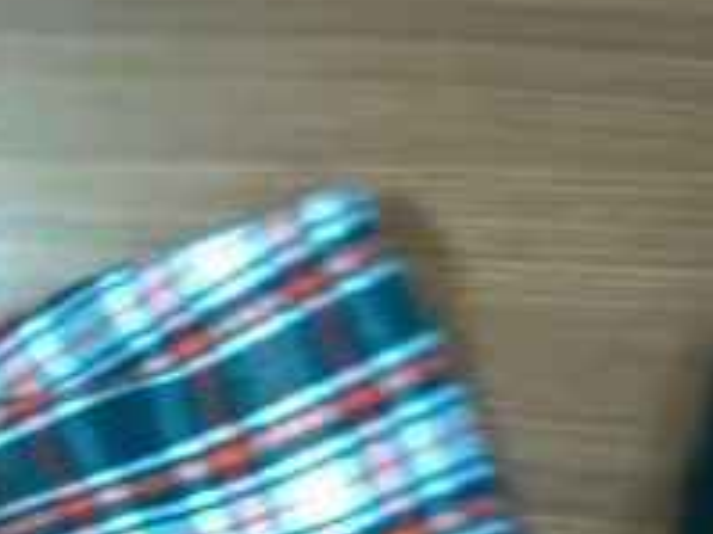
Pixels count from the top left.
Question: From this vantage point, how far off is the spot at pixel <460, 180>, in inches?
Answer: About 13.2 inches

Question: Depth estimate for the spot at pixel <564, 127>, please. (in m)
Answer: About 0.334 metres

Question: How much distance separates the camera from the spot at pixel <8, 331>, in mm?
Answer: About 332 millimetres

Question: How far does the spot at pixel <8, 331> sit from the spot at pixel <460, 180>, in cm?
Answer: About 13.8 centimetres

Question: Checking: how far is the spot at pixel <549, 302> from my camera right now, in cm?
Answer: About 32.4 centimetres

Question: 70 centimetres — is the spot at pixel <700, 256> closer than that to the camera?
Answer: Yep

